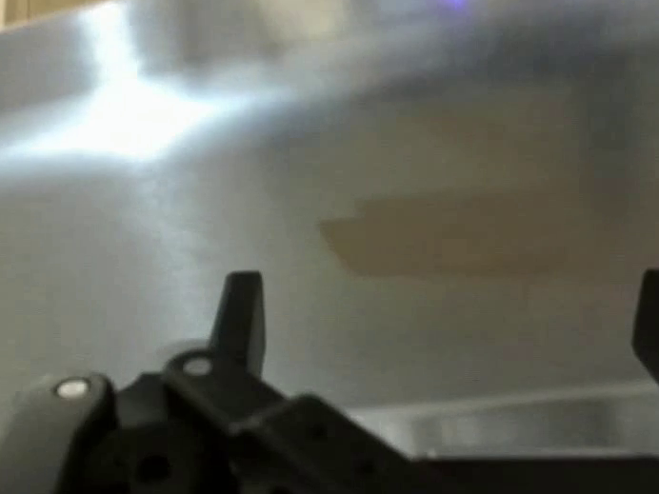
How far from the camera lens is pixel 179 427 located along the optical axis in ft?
0.365

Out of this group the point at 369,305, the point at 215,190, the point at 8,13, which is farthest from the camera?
the point at 8,13

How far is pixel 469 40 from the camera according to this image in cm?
14.2

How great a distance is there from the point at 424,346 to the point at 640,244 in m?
0.075

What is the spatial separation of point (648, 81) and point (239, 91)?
85 mm

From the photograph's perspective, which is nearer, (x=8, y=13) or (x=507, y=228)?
(x=507, y=228)

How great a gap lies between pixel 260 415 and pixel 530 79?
0.298 feet

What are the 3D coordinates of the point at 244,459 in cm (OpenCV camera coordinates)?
(-1.1, 2.8, 9.4)

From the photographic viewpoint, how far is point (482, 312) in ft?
0.681

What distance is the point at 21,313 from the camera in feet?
0.708

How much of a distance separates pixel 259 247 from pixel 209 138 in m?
0.039

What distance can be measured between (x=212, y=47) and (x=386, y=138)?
4.3 cm

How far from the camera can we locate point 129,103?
15.8cm

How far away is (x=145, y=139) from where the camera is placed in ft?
0.528

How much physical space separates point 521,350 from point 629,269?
1.92 inches

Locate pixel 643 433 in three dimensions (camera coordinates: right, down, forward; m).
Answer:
(0.105, 0.063, 0.237)

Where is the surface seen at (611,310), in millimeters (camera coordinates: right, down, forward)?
(82, 19, 205)

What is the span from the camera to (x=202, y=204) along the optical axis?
0.174 metres

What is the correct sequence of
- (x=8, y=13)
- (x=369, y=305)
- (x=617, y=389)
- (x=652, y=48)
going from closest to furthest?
1. (x=652, y=48)
2. (x=369, y=305)
3. (x=617, y=389)
4. (x=8, y=13)

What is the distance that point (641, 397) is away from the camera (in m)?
0.240

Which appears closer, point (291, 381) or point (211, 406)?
point (211, 406)

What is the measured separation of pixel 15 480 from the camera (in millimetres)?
89
